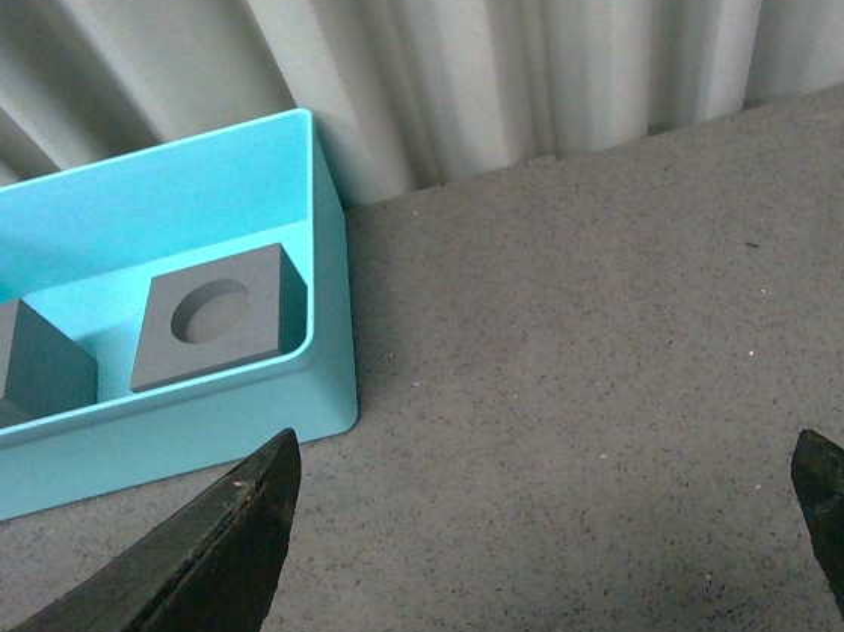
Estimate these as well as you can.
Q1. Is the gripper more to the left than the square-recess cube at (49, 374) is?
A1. no

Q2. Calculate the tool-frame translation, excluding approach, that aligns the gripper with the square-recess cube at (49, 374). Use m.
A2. left 0.302 / down 0.168

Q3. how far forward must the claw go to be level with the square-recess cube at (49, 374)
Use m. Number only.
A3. 0.248

